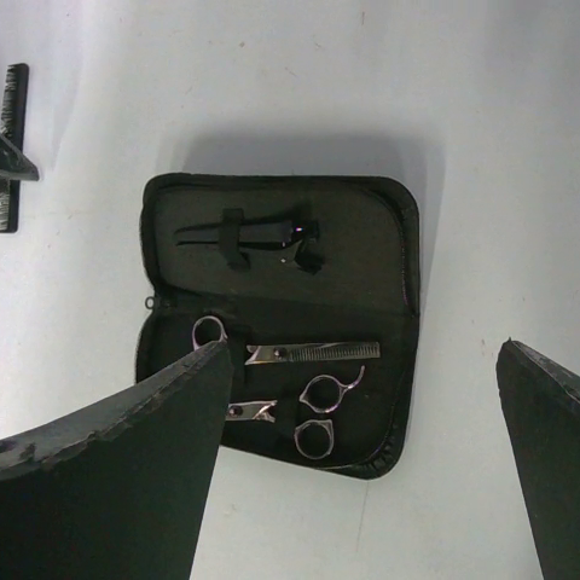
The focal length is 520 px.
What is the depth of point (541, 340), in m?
0.31
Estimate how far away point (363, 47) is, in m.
0.38
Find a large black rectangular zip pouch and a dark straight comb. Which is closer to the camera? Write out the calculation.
Large black rectangular zip pouch: pixel (280, 305), depth ≈ 36.5 cm
Dark straight comb: pixel (17, 75), depth ≈ 51.5 cm
Depths: 36.5 < 51.5
Answer: large black rectangular zip pouch
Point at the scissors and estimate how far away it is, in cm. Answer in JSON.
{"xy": [242, 411], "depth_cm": 35.8}
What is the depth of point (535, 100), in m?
0.33
